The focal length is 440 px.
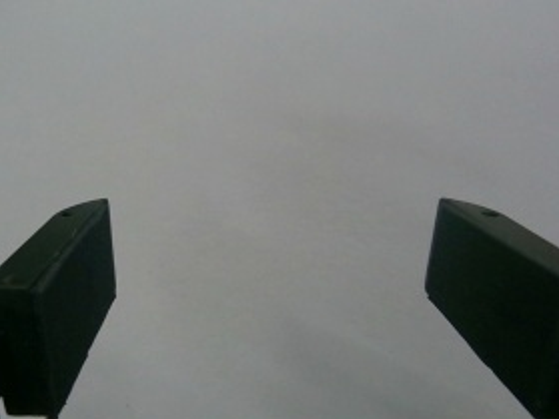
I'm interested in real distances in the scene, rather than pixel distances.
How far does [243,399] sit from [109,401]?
50 millimetres

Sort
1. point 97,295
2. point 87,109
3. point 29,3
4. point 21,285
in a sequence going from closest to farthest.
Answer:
point 21,285 < point 97,295 < point 87,109 < point 29,3

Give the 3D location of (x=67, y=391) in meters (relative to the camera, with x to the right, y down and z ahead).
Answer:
(-0.037, 0.032, 0.071)

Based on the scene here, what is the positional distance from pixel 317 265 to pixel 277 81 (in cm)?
10.5

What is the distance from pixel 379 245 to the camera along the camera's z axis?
0.177m

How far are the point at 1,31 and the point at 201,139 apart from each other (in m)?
0.193

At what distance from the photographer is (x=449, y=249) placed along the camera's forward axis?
0.096 meters

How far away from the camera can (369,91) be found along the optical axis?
21.8cm

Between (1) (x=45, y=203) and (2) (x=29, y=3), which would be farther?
(2) (x=29, y=3)

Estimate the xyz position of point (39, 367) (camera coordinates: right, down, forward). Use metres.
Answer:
(-0.038, 0.025, 0.065)

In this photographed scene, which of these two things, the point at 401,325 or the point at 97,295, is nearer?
the point at 97,295

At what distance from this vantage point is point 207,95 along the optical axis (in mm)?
228

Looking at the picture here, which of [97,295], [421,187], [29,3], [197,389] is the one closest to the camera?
[97,295]

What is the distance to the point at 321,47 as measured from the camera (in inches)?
9.33

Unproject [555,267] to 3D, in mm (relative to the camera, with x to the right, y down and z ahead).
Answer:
(42, 9, 72)

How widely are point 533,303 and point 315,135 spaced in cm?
14.4

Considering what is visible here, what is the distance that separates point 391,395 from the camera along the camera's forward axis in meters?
0.150

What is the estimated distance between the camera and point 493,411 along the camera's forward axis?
0.477 feet

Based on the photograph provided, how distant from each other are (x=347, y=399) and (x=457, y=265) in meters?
0.079

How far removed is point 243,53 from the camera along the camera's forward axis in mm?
242

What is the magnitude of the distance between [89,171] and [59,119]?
0.047 meters

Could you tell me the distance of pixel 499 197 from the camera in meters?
0.183

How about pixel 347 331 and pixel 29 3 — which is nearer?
pixel 347 331
